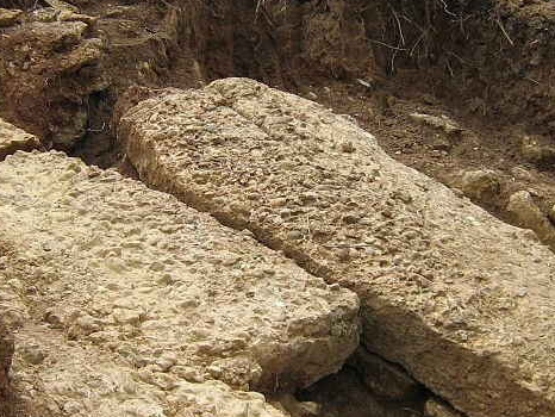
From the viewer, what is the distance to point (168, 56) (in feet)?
17.4

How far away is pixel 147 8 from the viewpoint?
17.8 feet

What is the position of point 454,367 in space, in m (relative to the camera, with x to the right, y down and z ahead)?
(0.61, 0.55, 3.37)

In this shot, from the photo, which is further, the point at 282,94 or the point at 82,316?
the point at 282,94

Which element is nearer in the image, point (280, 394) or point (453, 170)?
point (280, 394)

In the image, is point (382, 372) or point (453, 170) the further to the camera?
point (453, 170)

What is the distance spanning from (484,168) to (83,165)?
2.29 meters

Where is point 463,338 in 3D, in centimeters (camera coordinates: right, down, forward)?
(64, 45, 333)

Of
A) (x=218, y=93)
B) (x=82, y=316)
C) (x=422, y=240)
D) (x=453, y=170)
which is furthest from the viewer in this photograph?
(x=453, y=170)

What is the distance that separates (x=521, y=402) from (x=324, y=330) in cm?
71

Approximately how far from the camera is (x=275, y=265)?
344 cm

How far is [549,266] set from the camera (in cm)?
391

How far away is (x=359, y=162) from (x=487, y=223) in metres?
0.59

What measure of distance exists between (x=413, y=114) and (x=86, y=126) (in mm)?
1921

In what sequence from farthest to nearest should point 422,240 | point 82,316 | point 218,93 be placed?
point 218,93 > point 422,240 > point 82,316

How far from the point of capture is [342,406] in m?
3.48

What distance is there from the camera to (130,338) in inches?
120

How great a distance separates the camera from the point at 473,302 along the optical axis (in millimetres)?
3474

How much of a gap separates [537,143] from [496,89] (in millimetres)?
458

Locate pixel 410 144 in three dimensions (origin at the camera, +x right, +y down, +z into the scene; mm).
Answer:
(737, -354, 5429)

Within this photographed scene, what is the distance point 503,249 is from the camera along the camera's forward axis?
385cm

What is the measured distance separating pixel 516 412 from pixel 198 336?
1112mm

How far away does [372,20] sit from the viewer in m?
5.89
